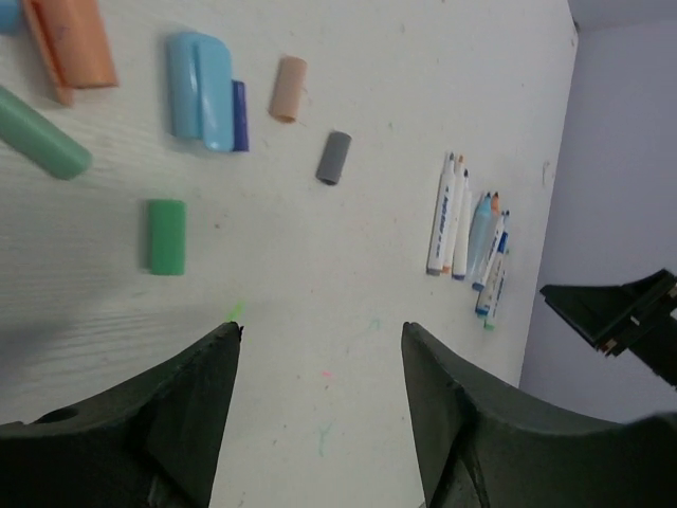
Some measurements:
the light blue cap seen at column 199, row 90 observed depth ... 157 mm
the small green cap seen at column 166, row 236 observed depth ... 163 mm
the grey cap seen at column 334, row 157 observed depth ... 239 mm
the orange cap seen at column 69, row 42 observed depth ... 118 mm
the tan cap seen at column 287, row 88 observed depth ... 204 mm
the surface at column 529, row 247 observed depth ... 678 mm
